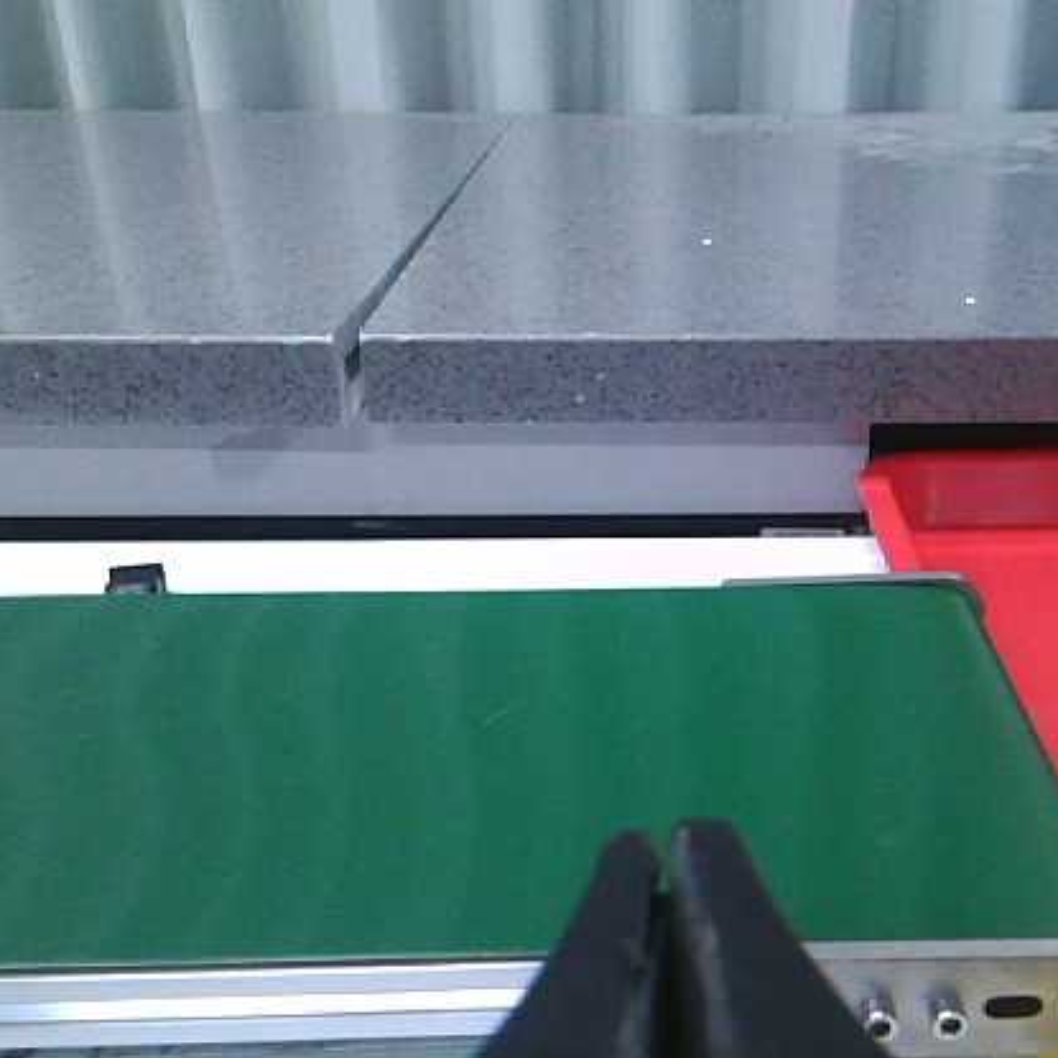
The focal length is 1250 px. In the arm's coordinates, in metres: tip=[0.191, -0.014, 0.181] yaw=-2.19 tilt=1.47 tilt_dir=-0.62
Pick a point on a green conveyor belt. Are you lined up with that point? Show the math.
Green conveyor belt: at (128, 778)
Going straight down, the gripper lands: below the image
Gap right in the image ≈ -0.131 m
Gap up in the image ≈ 0.158 m
Image right, in the arm's axes = (cos(yaw), sin(yaw)) = (cos(-2.19), sin(-2.19)) = (-0.580, -0.814)
Image up, in the arm's axes = (-sin(yaw), cos(yaw)) = (0.814, -0.580)
Move = gap right · image right + gap up · image up = -0.131 · (-0.580, -0.814) + 0.158 · (0.814, -0.580) = (0.205, 0.015) m
Goal = tip + move = (0.191, -0.014) + (0.205, 0.015) = (0.396, 0.001) m
Length of the move = √(0.205² + 0.015²) = 0.206 m
Lined up (within 0.02 m)? 0.206 ≥ 0.02, so no
